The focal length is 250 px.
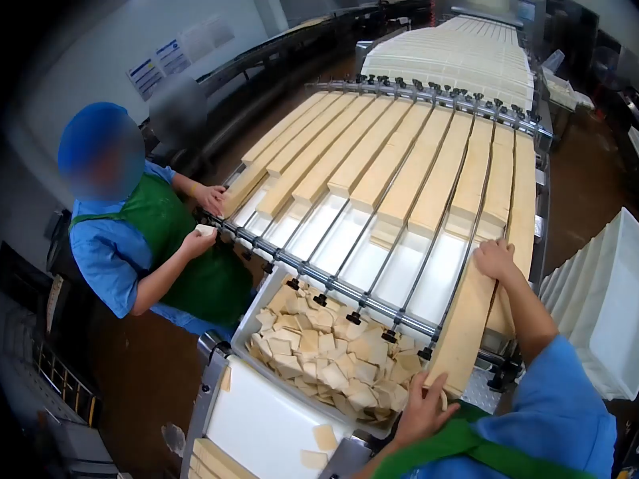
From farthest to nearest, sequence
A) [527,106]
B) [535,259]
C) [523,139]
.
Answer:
[527,106], [523,139], [535,259]

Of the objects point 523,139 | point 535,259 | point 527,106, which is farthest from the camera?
point 527,106

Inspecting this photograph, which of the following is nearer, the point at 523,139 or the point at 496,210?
the point at 496,210

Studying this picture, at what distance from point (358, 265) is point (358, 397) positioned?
422 millimetres

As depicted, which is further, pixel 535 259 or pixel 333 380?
pixel 333 380

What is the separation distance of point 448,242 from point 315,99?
37.64 inches

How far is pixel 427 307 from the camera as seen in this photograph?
0.53m

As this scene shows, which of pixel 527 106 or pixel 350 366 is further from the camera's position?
pixel 527 106

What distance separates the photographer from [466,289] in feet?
1.48

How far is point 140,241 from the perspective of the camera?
0.58 m

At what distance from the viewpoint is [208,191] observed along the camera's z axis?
0.82 m

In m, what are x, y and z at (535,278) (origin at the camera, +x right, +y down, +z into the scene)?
(0.567, 0.099, 0.454)

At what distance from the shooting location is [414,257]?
59.6 centimetres

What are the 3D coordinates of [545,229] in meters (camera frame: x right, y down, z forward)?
(0.656, -0.039, 0.489)

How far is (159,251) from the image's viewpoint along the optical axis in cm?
64.0

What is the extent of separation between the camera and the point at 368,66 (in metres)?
1.33

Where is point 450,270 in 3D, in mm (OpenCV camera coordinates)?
(327, 76, 550)

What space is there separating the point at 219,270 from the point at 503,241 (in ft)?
3.15

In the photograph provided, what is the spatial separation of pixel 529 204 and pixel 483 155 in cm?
22.5

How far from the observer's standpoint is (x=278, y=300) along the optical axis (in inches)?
35.66

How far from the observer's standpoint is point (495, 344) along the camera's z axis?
0.44 meters

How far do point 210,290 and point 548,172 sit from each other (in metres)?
1.36

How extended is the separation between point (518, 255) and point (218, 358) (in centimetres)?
88.9
